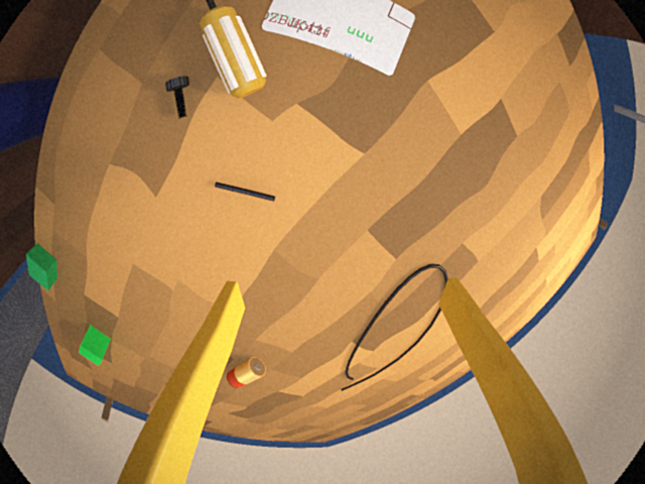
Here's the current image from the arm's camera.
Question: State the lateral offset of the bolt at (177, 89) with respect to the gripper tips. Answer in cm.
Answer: Left: 9.1 cm

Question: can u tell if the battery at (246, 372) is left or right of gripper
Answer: Left

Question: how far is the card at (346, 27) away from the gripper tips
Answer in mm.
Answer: Approximately 151 mm

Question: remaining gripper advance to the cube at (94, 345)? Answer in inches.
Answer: Approximately 0.6 in

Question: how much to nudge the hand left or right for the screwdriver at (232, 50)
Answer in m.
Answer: Left: 0.054 m

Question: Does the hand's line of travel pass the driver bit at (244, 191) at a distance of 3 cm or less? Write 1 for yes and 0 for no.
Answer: 0

